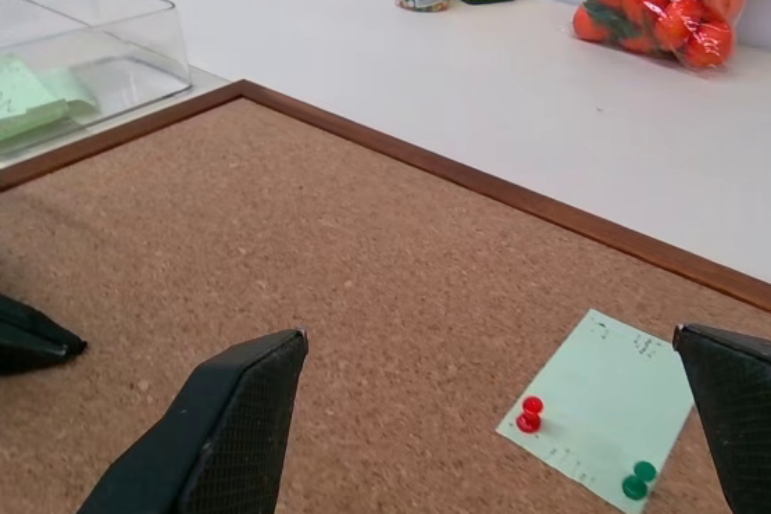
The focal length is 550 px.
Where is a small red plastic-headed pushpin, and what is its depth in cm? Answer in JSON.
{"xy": [532, 406], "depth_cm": 17.2}
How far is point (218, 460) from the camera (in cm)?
6.5
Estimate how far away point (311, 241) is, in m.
0.245
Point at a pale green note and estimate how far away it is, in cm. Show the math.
Location: (613, 389)
Edges: (547, 365), (672, 444)
Span in pixels = sqrt((672 - 547)^2 + (444 - 365)^2) = 148 px
Physical span ≈ 4.8 cm
Depth = focal length * physical span / span in pixels = 550 * 4.8 / 148 = 17.8 cm
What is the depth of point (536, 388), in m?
0.191
